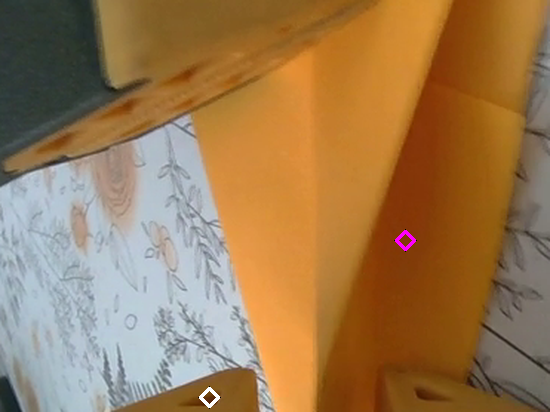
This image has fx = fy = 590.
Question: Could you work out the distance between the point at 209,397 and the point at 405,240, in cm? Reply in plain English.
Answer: The actual distance between the point at 209,397 and the point at 405,240 is close to 4 cm.

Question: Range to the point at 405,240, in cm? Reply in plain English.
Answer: The point at 405,240 lies at roughly 9 cm from the camera.

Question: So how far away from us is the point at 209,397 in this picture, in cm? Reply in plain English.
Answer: The point at 209,397 sits 8 cm from the camera.

